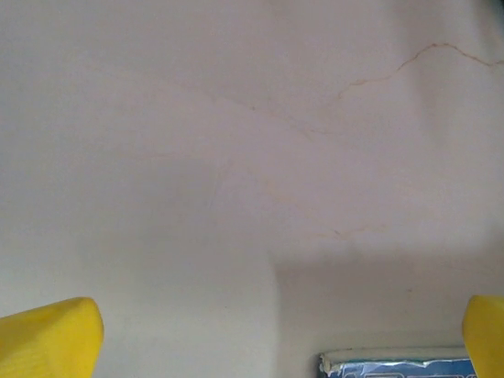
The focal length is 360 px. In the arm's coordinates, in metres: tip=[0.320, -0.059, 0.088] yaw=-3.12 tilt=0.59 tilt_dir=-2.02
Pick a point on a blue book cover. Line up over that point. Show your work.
Blue book cover: at (441, 376)
Where the gripper would land: (237, 265)
Error right in the image ~ 0.098 m
Error up in the image ~ -0.058 m
Image right, in the arm's axes = (cos(yaw), sin(yaw)) = (cos(-3.12), sin(-3.12)) = (-1.000, -0.022)
Image up, in the arm's axes = (-sin(yaw), cos(yaw)) = (0.022, -1.000)
Move = error right * image right + error up * image up = 0.098 * (-1.000, -0.022) + (-0.058) * (0.022, -1.000) = (-0.099, 0.056) m
New position = tip + move = (0.320, -0.059) + (-0.099, 0.056) = (0.221, -0.003) m
Length of the move = sqrt((-0.099)**2 + 0.056**2) = 0.114 m
Lined up before the move (within 0.02 m)? 0.114 >= 0.02, so no
